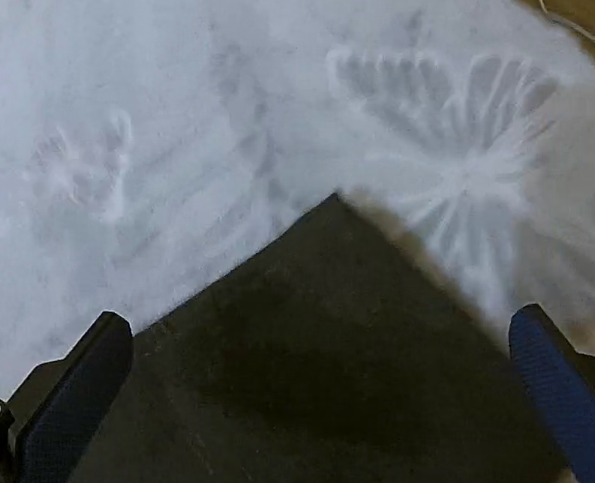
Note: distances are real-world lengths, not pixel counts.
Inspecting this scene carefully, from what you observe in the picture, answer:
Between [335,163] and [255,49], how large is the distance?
0.07m

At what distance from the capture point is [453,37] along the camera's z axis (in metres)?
0.18

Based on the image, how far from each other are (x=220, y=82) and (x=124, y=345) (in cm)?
11.9

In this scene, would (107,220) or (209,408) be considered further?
(107,220)

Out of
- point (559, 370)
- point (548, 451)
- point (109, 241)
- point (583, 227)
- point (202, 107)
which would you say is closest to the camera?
point (559, 370)

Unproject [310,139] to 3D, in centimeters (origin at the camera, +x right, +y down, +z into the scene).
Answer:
(0.4, -3.6, 16.2)

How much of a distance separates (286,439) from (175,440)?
0.03 meters

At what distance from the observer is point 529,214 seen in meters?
0.14

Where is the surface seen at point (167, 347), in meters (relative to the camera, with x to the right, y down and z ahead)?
(-0.038, 0.032, 0.131)

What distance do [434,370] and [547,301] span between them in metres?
0.04

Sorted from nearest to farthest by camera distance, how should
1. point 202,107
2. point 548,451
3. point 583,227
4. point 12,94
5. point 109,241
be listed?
point 548,451 < point 583,227 < point 109,241 < point 202,107 < point 12,94

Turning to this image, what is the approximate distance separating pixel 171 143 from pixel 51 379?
111 mm

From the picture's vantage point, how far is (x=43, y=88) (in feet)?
0.66

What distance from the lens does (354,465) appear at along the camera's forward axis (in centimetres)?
11.0

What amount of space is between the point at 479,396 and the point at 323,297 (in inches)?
2.06

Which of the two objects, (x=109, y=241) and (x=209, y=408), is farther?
(x=109, y=241)

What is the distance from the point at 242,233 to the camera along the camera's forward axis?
0.15 m

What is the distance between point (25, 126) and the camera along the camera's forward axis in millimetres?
189

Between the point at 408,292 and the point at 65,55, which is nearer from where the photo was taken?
the point at 408,292

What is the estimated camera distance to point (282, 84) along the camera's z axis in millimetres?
177

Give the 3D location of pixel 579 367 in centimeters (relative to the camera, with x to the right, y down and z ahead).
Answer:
(5.6, 2.7, 7.8)

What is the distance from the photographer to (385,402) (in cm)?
11.7

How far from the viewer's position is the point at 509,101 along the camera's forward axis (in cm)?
16.0
